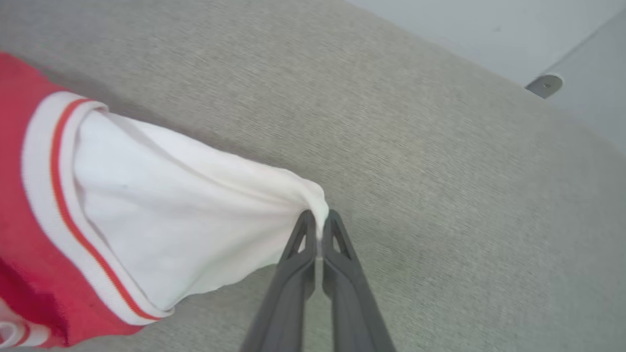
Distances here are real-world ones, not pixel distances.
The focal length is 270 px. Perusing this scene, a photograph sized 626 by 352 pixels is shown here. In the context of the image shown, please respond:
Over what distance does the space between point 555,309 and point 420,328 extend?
0.117m

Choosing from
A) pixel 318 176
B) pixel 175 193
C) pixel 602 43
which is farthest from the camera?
pixel 602 43

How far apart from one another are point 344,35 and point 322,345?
24.4 cm

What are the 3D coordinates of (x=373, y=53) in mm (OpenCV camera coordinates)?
(55, -112, 244)

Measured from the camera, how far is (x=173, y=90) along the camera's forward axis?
0.630 feet

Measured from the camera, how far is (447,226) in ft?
0.656

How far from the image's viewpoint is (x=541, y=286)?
203mm

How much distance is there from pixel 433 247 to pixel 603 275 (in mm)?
170

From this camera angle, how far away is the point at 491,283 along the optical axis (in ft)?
0.638

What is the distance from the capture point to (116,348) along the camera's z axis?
147 millimetres

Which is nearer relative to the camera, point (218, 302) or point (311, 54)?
point (218, 302)

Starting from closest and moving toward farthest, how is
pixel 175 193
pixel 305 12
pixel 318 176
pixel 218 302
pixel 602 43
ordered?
1. pixel 175 193
2. pixel 218 302
3. pixel 318 176
4. pixel 305 12
5. pixel 602 43

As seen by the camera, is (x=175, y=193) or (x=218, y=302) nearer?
(x=175, y=193)

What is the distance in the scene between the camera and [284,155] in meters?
0.192

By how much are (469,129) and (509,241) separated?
0.319 feet

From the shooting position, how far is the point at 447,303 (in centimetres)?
18.4

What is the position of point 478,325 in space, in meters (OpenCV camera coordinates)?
(0.113, 0.103, 0.184)

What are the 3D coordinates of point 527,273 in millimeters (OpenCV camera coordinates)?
(163, 74, 203)

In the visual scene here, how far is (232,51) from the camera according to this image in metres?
0.212

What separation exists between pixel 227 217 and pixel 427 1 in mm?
410

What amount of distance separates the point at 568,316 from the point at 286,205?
24.1 cm

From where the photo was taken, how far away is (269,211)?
132 millimetres
